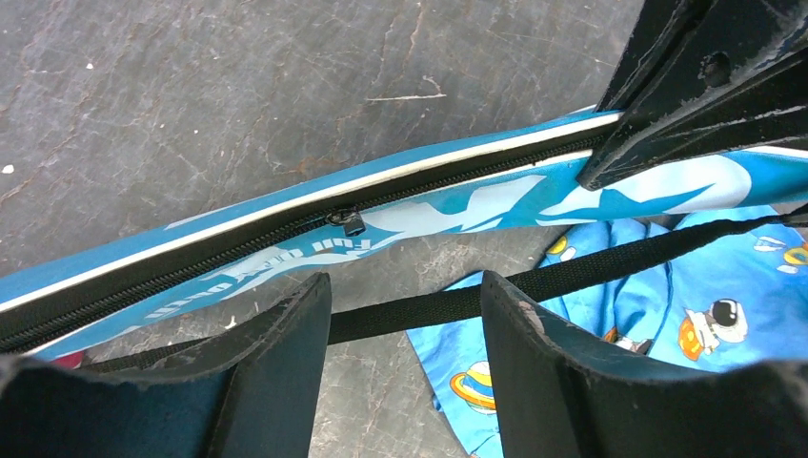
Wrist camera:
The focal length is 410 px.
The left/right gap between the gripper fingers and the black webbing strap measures 5.1 inches to the right.
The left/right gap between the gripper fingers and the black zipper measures 1.0 inches to the left.
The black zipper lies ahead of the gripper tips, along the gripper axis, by 0.9 inches.
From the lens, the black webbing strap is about 7.7 inches away.
